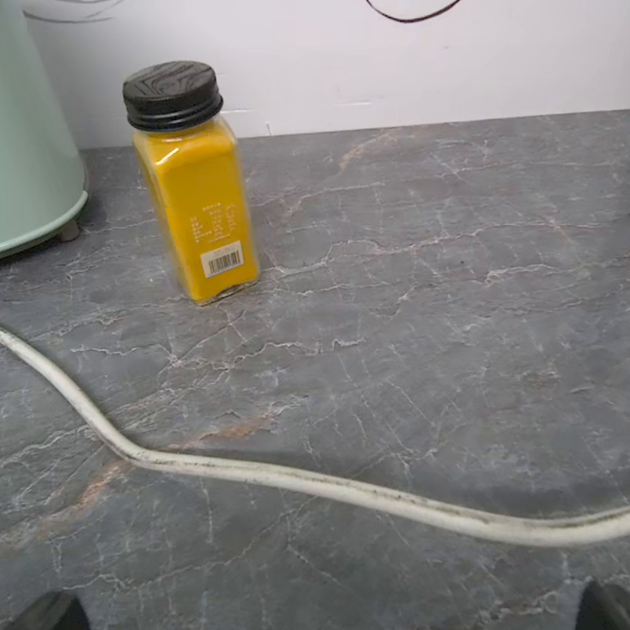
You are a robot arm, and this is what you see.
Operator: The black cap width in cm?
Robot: about 4.0 cm
